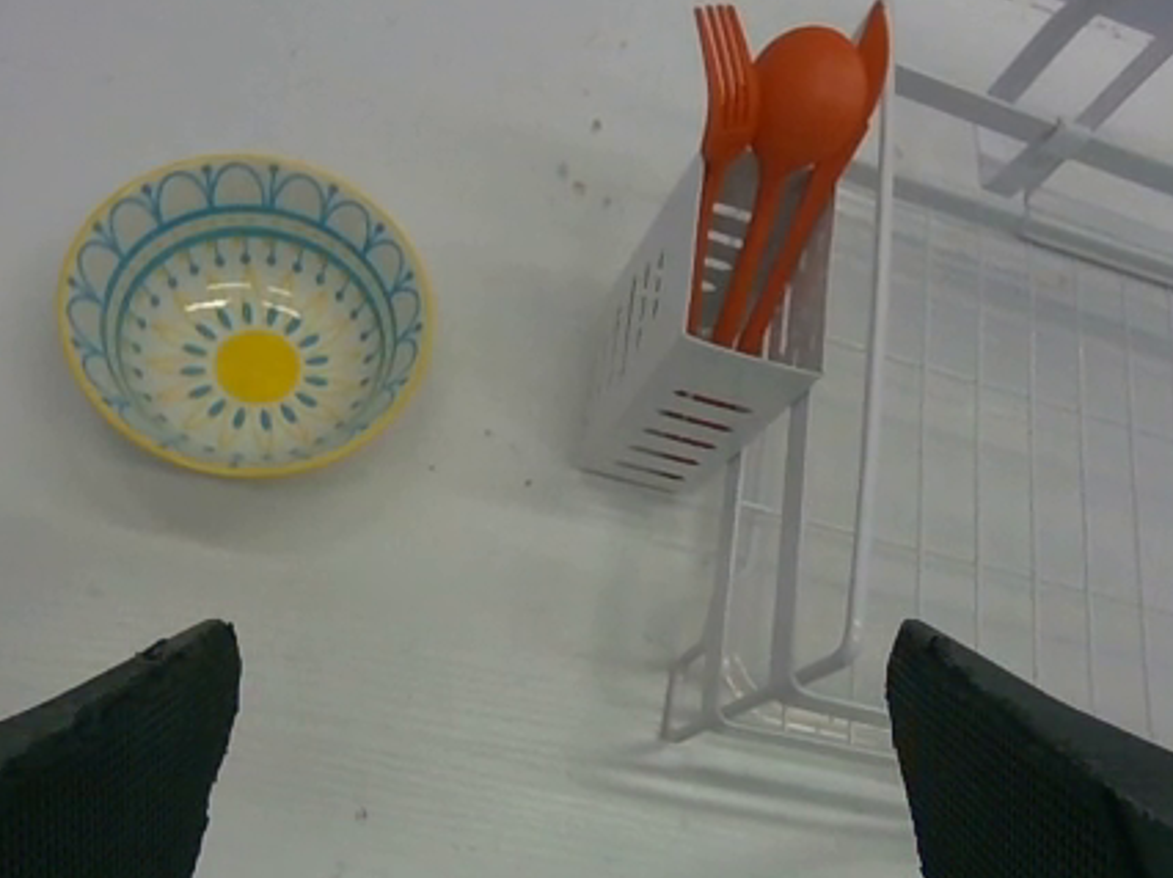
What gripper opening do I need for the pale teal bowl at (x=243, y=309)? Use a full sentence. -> The pale teal bowl at (x=243, y=309) is approximately 120 mm in width.
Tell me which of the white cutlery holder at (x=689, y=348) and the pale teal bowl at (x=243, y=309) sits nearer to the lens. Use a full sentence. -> For the white cutlery holder at (x=689, y=348) versus the pale teal bowl at (x=243, y=309), closer to the camera is the white cutlery holder.
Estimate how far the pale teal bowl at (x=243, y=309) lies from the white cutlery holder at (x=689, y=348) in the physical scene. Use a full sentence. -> The 3D distance between the white cutlery holder at (x=689, y=348) and the pale teal bowl at (x=243, y=309) comes to 178 mm.
